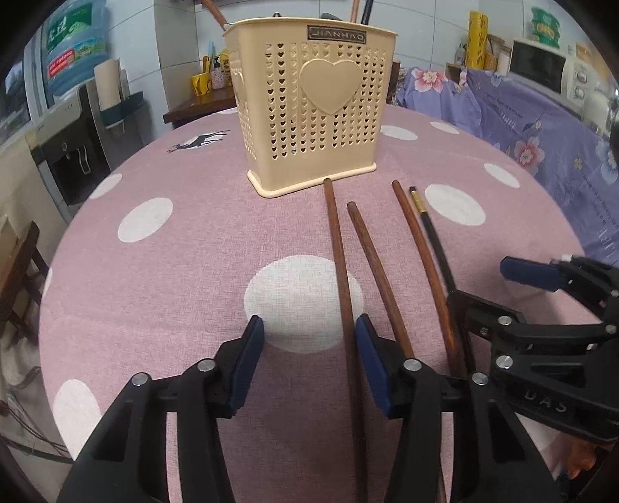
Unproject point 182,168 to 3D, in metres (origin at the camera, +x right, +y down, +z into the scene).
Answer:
(-0.170, -0.121, 0.264)

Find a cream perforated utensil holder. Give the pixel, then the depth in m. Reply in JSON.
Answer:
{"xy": [313, 116], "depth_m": 0.167}

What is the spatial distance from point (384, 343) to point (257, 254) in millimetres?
106

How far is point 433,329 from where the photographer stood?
0.123 m

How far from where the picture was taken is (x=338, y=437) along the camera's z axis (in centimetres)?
8.8

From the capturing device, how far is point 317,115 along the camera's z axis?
0.550ft

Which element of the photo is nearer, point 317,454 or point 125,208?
point 317,454

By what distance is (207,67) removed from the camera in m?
0.749

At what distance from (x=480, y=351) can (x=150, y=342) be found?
0.205 metres

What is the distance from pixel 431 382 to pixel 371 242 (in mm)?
114

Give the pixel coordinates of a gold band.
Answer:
(418, 201)

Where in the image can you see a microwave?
(542, 65)

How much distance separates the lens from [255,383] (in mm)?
107

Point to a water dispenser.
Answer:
[73, 154]

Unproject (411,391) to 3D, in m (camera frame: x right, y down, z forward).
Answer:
(0.033, 0.043, 0.064)

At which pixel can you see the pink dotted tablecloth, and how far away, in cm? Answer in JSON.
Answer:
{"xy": [162, 270], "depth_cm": 15.4}

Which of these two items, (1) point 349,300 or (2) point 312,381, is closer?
(2) point 312,381

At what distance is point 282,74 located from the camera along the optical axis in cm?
12.9

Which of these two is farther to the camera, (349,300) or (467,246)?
(467,246)

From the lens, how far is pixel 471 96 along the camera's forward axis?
2.014ft

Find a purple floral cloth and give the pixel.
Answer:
(542, 135)

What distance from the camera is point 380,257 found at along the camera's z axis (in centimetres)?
16.0

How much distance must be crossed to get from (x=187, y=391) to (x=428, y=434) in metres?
0.072
